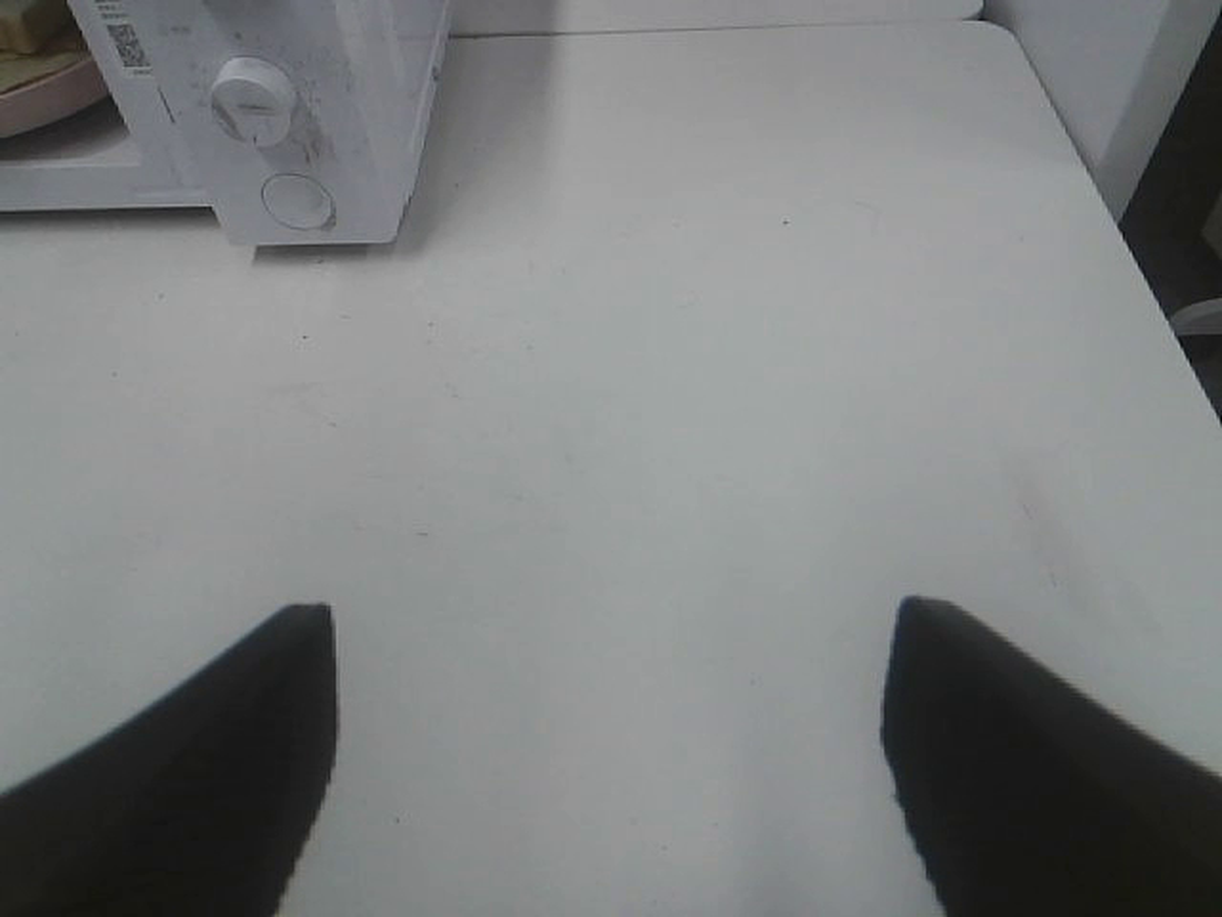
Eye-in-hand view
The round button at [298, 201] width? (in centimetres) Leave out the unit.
3.6

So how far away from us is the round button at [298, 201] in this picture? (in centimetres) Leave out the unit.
49.9

